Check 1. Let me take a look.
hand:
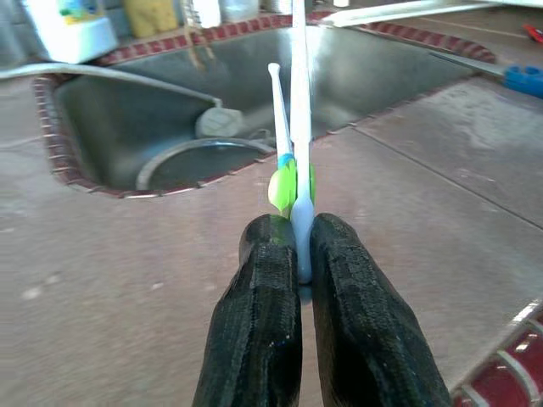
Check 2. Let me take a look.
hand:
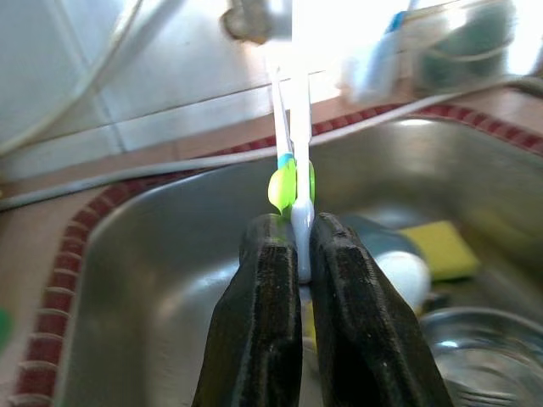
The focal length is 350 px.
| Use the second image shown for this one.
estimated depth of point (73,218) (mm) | 293 |
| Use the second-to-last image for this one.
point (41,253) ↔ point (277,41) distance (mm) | 461 |
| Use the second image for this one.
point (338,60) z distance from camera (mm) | 386 |
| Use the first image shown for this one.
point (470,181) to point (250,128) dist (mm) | 398 |
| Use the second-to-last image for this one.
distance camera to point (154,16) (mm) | 462 |
